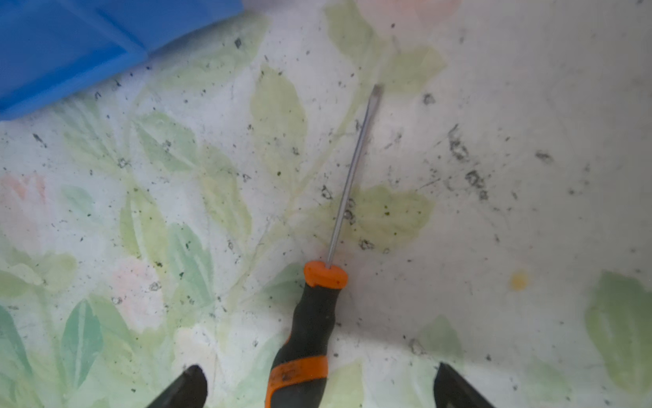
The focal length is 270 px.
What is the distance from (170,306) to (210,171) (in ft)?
0.23

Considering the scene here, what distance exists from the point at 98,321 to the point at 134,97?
4.54 inches

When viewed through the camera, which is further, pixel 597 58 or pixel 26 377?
pixel 26 377

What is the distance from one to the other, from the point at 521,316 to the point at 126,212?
193 millimetres

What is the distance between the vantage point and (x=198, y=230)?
129mm

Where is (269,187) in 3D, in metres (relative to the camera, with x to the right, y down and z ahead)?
(-0.026, -0.006, 0.124)

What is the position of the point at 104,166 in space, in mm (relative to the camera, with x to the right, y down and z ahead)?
(-112, -17, 133)

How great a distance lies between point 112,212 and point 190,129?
0.06 metres

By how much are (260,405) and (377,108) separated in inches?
5.86

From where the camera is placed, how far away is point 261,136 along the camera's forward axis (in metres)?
0.12

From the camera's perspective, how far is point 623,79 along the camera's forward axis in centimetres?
10.5

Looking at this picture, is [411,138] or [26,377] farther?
[26,377]

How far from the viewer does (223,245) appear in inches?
5.06

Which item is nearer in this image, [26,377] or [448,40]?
[448,40]

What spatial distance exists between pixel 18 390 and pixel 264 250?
7.33 inches

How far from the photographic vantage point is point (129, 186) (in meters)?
0.13

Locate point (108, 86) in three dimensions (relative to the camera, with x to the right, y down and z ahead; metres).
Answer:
(-0.105, -0.052, 0.129)

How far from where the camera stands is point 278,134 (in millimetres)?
121

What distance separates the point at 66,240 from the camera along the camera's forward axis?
5.47 inches

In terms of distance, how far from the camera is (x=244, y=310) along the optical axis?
13.0 centimetres

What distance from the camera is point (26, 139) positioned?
13.7cm
